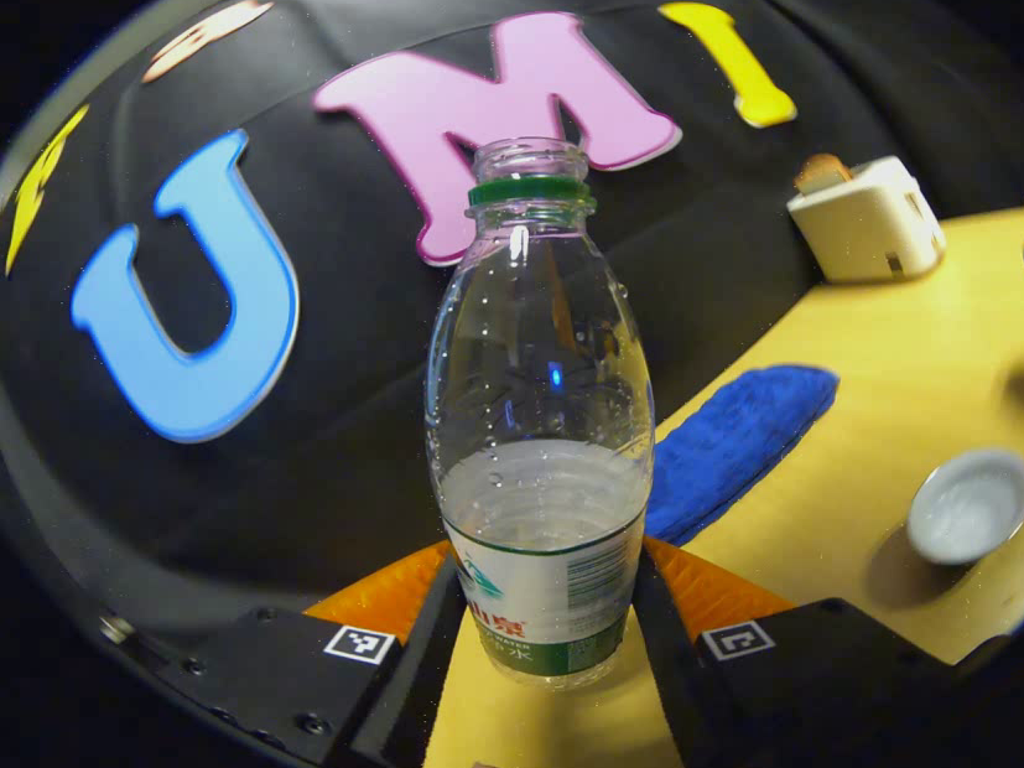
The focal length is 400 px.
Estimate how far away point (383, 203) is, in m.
0.33
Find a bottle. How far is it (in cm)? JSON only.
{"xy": [538, 377], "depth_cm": 8.1}
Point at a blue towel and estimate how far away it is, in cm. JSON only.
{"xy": [741, 432], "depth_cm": 30.9}
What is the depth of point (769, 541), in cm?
19.1
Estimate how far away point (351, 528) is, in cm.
39.8
